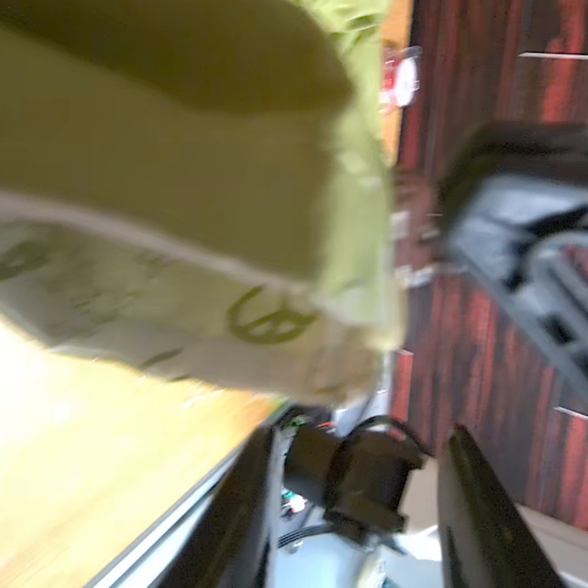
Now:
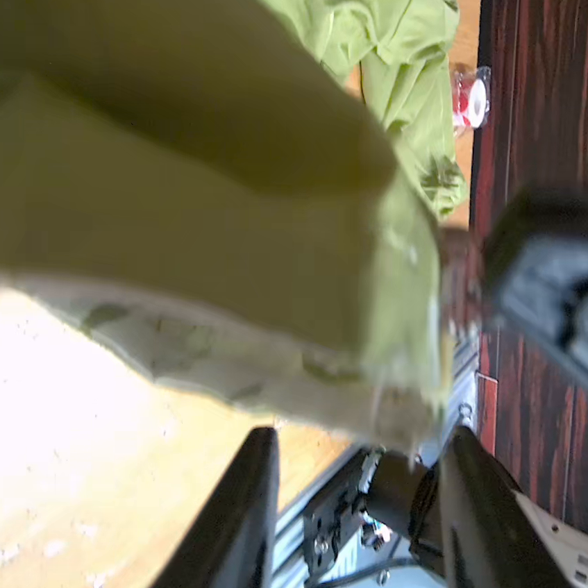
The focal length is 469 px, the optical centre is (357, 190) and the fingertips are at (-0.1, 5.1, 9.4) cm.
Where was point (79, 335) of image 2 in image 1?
out of view
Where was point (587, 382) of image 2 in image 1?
[529, 329]
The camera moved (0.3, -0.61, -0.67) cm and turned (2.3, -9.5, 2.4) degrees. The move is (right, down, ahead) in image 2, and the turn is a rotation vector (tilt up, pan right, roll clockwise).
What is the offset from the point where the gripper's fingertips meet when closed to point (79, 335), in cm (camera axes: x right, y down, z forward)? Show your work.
Match in image 1: out of view, so can't triangulate
Depth ≈ 24.1 cm
Right of the camera ≈ -14.4 cm
Down from the camera ≈ 7.0 cm
From the fingertips = (right, down, depth) − fingertips = (-14.4, 7.0, 24.1) − (-0.1, 5.1, 9.4) = (-14.3, 1.9, 14.7) cm
Would closing now pinch that exact spot? no
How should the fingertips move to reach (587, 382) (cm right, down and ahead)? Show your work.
Match in image 1: (529, 329)
Lens distortion: small
With the camera's turn undone = (529, 329) rotated by (-2.3, 9.5, -2.4) degrees = (634, 352)
Shift in x = 634 − 587 = 47 px
Pixels from centre = 634 − 357 = 277 px
Depth = (focal length × move right − pixels from centre × move ahead) ÷ shift = (469 × 0.3 − 277 × (-0.67)) ÷ 47 = (140.7 − (-185.59)) ÷ 47 = 326.29 ÷ 47 = 6.9 cm
Right of the camera = (x − centre x) × depth ÷ focal length = (587 − 357) × 6.9 ÷ 469 = 3.4 cm
Down from the camera = (y − centre y) × depth ÷ focal length = (382 − 190) × 6.9 ÷ 469 = 2.8 cm
From the fingertips = (right, down, depth) − fingertips = (3.4, 2.8, 6.9) − (-0.1, 5.1, 9.4) = (3.5, -2.3, -2.5) cm
Would closing now pinch that exact spot? no
